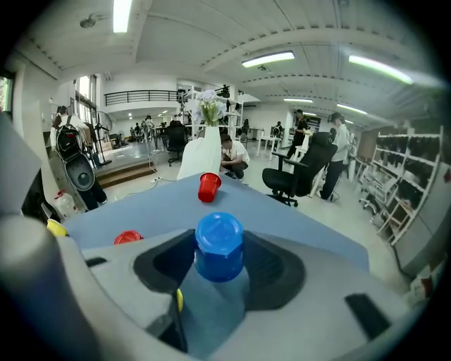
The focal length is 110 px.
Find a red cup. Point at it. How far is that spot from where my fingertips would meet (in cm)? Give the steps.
Where the fingertips would meet: pixel (212, 230), depth ~ 10.7 cm
Red cup: pixel (210, 182), depth ~ 32.5 cm
Ahead = object depth - fingertip depth = 32.5 - 10.7 = 21.8 cm
Right of the fingertips ~ -2.1 cm
Down from the fingertips ~ -4.6 cm
Total distance = sqrt(ahead**2 + right**2 + down**2) = sqrt(21.8**2 + (-2.1)**2 + (-4.6)**2) = 22.4 cm
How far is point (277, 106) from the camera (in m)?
4.577
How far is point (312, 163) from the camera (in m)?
0.964
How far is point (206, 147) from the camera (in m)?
0.404
